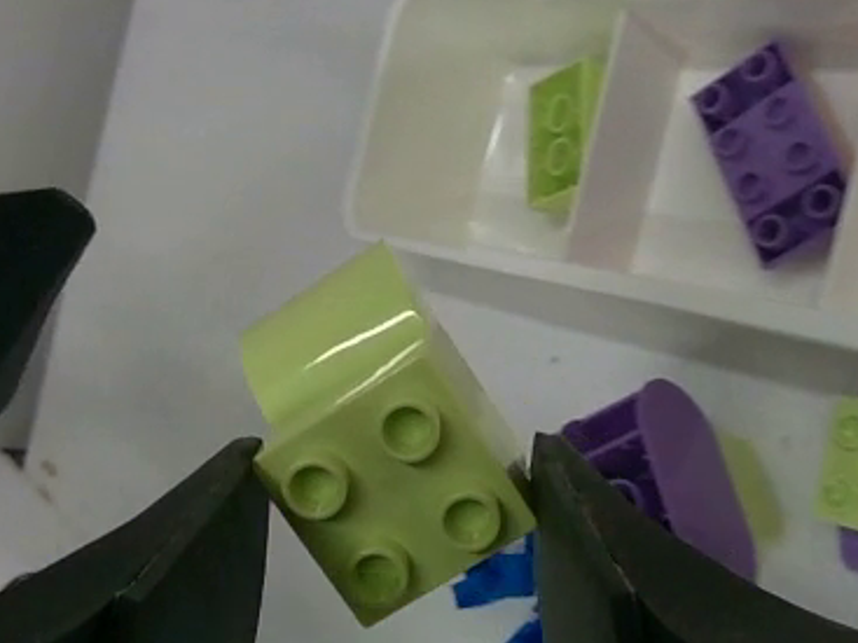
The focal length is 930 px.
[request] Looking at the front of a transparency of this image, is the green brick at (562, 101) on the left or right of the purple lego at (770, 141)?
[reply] left
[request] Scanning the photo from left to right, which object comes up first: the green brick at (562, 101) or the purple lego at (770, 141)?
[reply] the green brick
